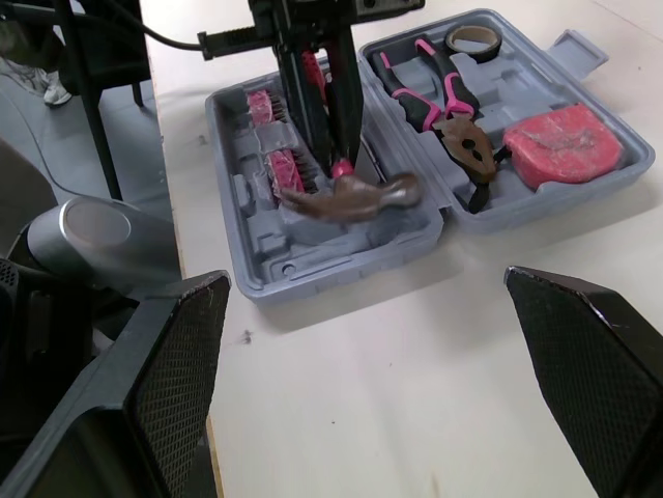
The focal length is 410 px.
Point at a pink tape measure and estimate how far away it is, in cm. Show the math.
Pixel: (566, 141)
Edge pixels: (513, 163), (612, 133)
Span in pixels = sqrt((612 - 513)^2 + (163 - 133)^2) = 103 px
Real span ≈ 5.9 cm
Depth = focal length * real span / span in pixels = 410 * 5.9 / 103 = 23.5 cm
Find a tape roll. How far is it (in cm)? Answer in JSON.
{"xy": [478, 43], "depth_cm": 33.3}
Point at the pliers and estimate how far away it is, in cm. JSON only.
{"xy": [452, 104], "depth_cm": 27.7}
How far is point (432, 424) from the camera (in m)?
0.189
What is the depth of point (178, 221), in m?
0.286
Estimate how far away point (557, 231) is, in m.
0.229
